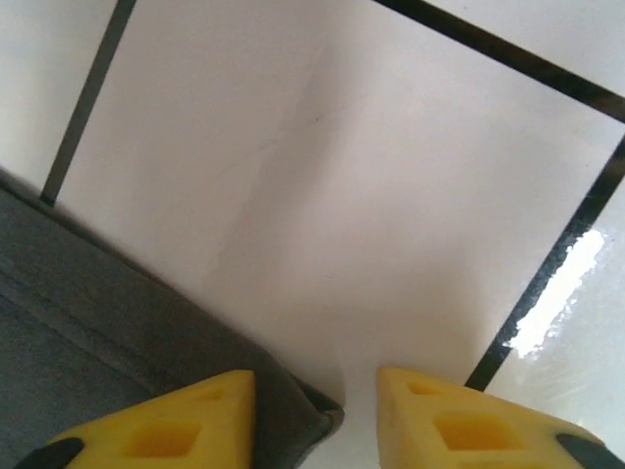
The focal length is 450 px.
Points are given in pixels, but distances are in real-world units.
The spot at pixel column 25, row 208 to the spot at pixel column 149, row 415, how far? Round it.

2 inches.

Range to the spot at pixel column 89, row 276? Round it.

4 inches.

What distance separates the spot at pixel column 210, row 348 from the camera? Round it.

4 inches.

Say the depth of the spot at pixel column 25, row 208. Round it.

4 inches.

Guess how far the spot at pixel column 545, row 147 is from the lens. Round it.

3 inches.

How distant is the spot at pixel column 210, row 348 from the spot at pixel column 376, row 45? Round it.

3 inches.

